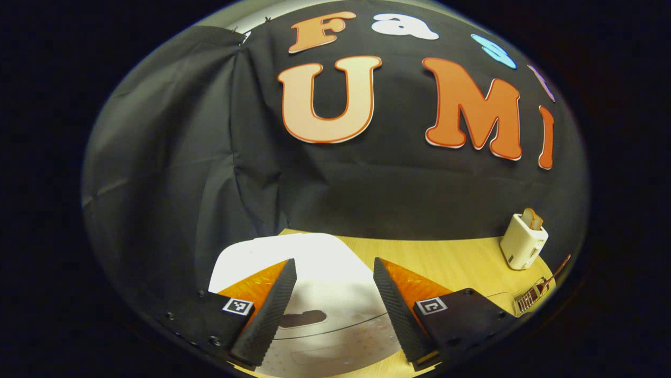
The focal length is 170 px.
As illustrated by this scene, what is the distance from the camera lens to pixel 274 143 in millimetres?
539

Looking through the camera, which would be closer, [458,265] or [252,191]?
[458,265]

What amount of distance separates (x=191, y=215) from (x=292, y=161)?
41.9 centimetres

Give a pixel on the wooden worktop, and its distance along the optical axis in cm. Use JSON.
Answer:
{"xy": [451, 264], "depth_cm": 42.8}

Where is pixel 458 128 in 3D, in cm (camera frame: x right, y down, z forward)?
(29.9, -16.8, 30.9)

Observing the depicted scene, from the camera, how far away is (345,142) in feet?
1.341

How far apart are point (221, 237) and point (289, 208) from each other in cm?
29.4

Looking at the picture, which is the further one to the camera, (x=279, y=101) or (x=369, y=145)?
(x=279, y=101)

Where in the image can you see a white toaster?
[522, 240]

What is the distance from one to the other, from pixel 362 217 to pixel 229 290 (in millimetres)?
443

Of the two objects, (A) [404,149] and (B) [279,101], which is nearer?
(A) [404,149]

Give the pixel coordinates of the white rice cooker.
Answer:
(312, 280)

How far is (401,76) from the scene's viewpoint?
0.302 m

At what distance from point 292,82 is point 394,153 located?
36.8 cm

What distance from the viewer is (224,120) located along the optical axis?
1.639ft

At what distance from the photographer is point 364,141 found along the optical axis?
0.393 meters

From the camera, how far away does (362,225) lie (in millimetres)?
510

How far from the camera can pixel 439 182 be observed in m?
0.385

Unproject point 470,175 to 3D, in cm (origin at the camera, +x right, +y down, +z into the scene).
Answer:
(35.3, -4.3, 34.2)

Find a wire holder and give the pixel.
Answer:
(528,300)

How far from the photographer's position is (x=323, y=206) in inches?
20.87
